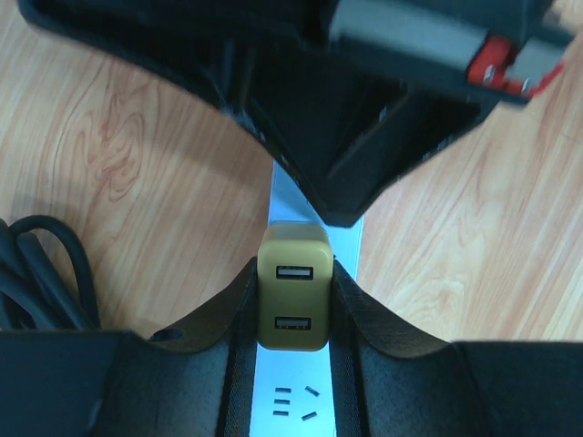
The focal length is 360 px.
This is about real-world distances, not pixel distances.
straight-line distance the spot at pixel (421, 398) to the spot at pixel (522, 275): 19.8 cm
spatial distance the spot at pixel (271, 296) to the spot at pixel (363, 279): 9.1 cm
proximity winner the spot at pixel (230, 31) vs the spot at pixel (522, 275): The spot at pixel (230, 31)
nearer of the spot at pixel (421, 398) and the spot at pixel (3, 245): The spot at pixel (421, 398)
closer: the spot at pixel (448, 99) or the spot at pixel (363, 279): The spot at pixel (448, 99)
